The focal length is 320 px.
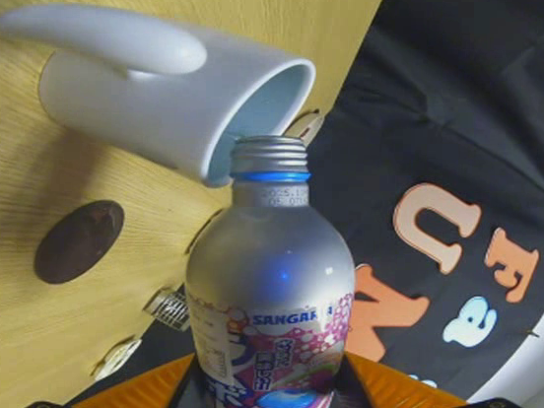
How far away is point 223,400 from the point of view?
11.6cm

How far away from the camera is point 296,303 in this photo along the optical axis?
9.8cm

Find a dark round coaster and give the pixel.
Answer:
[79,242]

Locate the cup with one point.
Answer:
(160,97)

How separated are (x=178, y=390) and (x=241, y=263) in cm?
6.5

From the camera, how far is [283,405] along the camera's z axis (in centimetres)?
10.8

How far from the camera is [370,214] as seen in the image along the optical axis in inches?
31.93

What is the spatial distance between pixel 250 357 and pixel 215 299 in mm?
29

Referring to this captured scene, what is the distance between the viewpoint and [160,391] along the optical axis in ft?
0.31

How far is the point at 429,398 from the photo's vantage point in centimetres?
8.3

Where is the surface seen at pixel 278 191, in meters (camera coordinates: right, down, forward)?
(0.002, -0.005, 0.111)

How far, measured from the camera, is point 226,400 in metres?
0.11

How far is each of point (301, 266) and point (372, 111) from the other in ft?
2.89

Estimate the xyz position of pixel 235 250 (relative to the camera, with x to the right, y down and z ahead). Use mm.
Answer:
(-12, 18, 104)

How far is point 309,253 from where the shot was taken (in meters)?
0.10

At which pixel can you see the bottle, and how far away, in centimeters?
(271, 290), 9.8 centimeters
